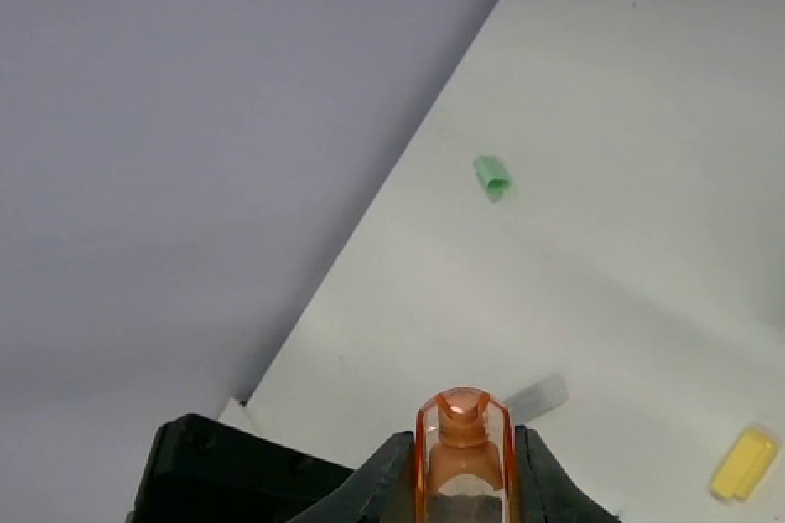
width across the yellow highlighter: 24 millimetres
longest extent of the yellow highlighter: 48 millimetres
